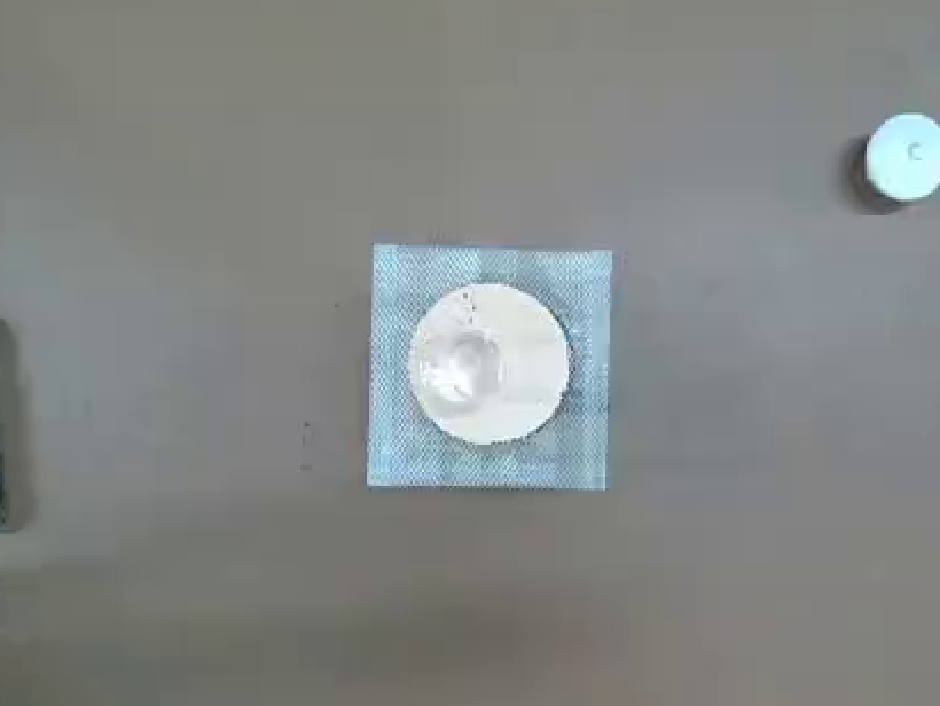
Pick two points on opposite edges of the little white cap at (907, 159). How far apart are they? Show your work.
Physical span ≈ 5.2 cm
Edges: (907, 113), (907, 200)
Span in the image = 200 − 113 = 87 px
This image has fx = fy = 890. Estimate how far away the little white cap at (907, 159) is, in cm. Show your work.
Distance = focal length × physical span / span in the image = 890 × 5.2 / 87 = 53.2 cm
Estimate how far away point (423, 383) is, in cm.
45.7
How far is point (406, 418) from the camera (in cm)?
46.6
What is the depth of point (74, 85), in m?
0.577
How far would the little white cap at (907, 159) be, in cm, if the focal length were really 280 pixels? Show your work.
Distance = focal length × physical span / span in the image = 280 × 5.2 / 87 = 16.7 cm
